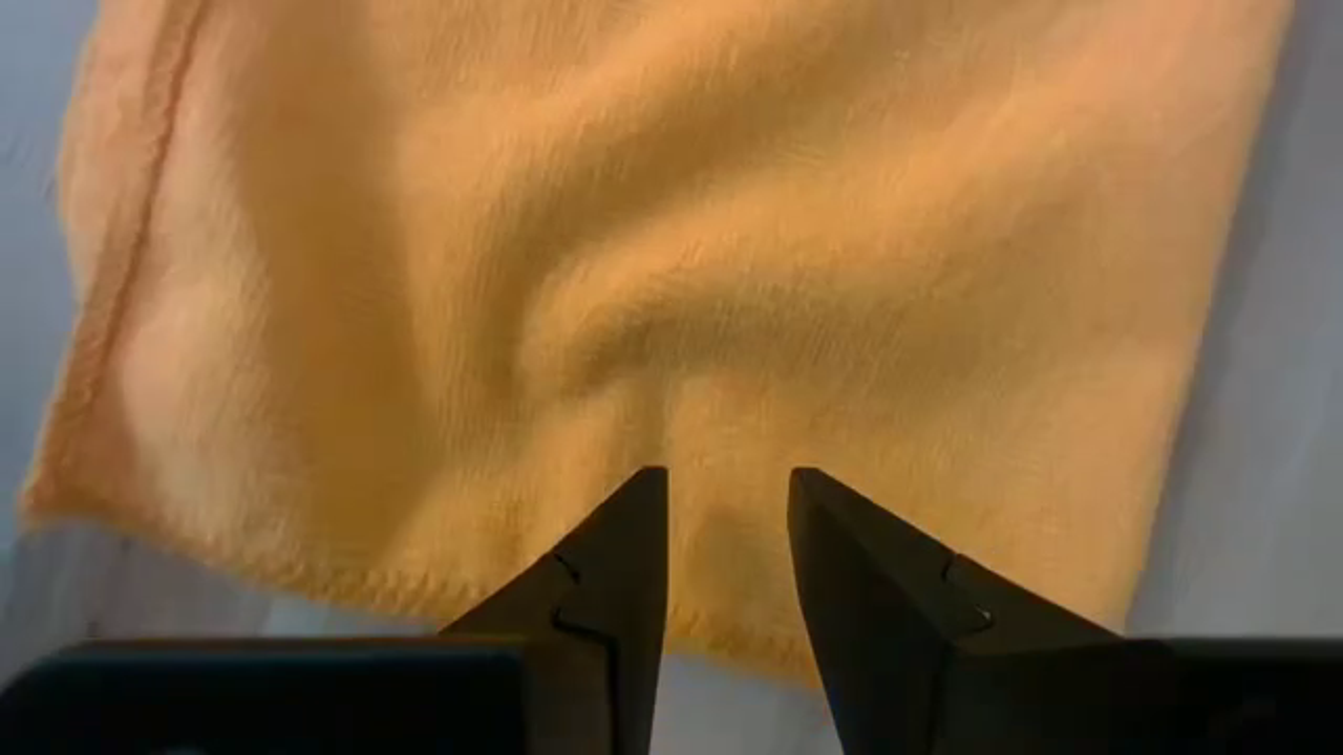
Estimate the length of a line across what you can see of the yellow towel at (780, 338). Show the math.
Real size ≈ 19.2 cm
Opposite edges: (74, 338), (1197, 338)
Size in the image = 1197 - 74 = 1123 px
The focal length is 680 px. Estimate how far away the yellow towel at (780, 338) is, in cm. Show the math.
Distance = focal length · real size / size in the image = 680 · 19.2 / 1123 = 11.6 cm
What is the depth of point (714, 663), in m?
0.121
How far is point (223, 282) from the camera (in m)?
0.107
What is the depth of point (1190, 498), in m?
0.130
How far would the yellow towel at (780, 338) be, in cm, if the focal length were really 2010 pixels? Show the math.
Distance = focal length · real size / size in the image = 2010 · 19.2 / 1123 = 34.4 cm
